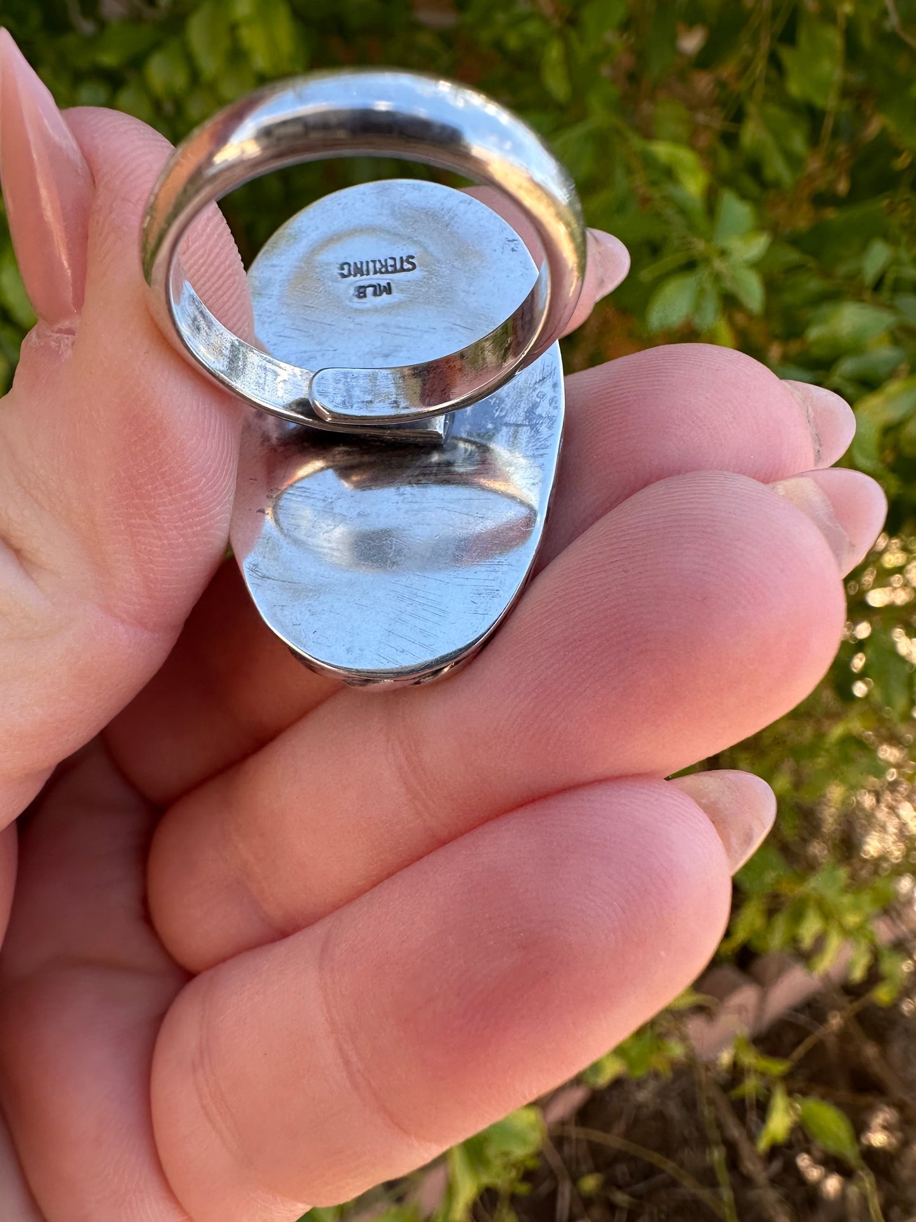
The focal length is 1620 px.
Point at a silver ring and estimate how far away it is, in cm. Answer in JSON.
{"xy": [366, 132], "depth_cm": 7.5}
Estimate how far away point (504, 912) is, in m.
0.087
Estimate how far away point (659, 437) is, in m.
0.096
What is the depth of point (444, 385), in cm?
9.5
